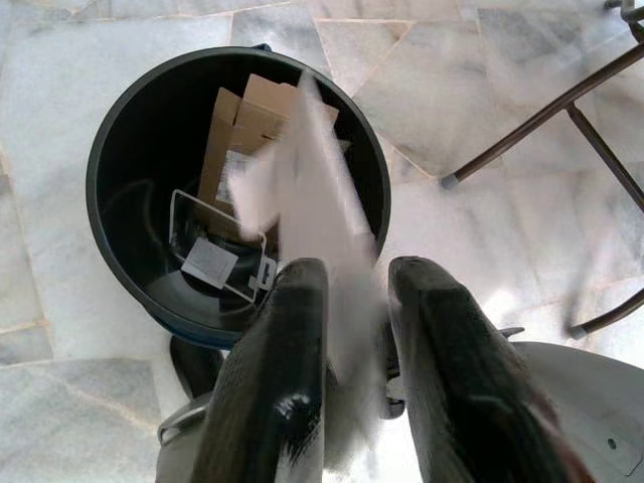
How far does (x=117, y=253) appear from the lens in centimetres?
37.1

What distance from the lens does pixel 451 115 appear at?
798 mm

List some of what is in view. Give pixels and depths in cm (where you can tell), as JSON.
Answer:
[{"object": "brown carton", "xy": [237, 131], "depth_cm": 46.3}, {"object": "white sheet", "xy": [301, 191]}, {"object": "bin", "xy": [131, 161], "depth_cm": 41.4}]

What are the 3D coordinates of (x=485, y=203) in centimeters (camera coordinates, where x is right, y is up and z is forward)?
(31.7, 7.6, 80.0)

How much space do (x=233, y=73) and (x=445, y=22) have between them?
0.563 metres

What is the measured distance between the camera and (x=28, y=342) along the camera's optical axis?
0.580m

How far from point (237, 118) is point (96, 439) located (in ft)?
1.643

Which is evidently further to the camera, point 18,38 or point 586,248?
point 586,248

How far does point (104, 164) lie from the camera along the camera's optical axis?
36.2 cm

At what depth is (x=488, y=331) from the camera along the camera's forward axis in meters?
0.064

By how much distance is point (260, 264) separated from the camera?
0.626m

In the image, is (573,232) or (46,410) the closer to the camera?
(46,410)

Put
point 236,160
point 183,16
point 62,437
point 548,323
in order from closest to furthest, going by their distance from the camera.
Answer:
1. point 236,160
2. point 62,437
3. point 183,16
4. point 548,323

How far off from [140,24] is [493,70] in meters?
0.677

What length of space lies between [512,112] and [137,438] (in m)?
0.904

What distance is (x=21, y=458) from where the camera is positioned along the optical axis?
22.17 inches

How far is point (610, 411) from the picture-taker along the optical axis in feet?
0.699

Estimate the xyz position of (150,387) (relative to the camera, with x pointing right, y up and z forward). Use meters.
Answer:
(-0.260, -0.218, 0.608)
